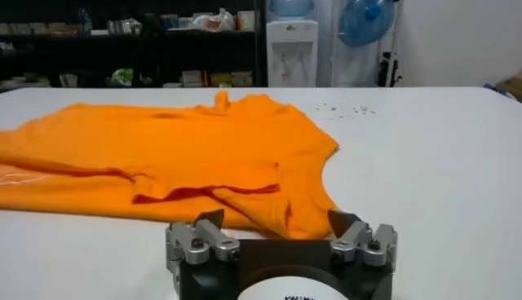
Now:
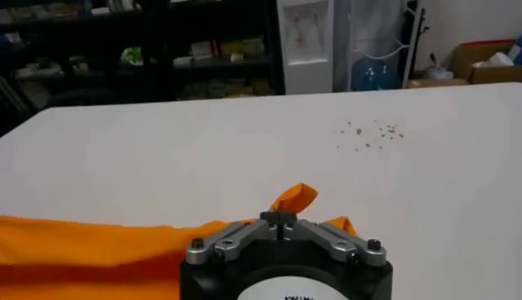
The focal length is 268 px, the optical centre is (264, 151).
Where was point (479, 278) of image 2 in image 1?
[445, 199]
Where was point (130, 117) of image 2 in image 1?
[110, 96]
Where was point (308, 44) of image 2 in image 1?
[293, 78]
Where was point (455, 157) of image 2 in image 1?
[422, 126]
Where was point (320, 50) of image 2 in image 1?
[303, 84]
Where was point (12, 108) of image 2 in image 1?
out of view
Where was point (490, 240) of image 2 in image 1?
[455, 175]
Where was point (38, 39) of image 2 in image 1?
[31, 49]
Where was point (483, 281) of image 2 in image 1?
[448, 202]
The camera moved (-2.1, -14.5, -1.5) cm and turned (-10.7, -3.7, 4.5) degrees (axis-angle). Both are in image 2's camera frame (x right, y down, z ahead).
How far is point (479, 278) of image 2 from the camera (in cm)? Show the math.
In image 1: (445, 199)
Lens distortion: small
With the camera's turn undone = (445, 199) rotated by (10.7, 3.7, -4.5) degrees = (471, 134)
Parallax in y = 134 − 278 = -144 px
Pixels from centre = 134 − 151 = -17 px
Depth = (focal length × move down − pixels from centre × move ahead) / parallax = (268 × (-14.5) − (-17) × (-1.5)) / (-144) = (-3886 − 25.5) / (-144) = -3911.5 / (-144) = 27.2 cm
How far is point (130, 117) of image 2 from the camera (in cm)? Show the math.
In image 1: (110, 96)
Lens distortion: small
With the camera's turn undone = (110, 96) rotated by (10.7, 3.7, -4.5) degrees = (119, 56)
Parallax in y = 56 − 117 = -61 px
Pixels from centre = 56 − 151 = -95 px
Depth = (focal length × move down − pixels from centre × move ahead) / parallax = (268 × (-14.5) − (-95) × (-1.5)) / (-61) = (-3886 − 142.5) / (-61) = -4028.5 / (-61) = 66.0 cm
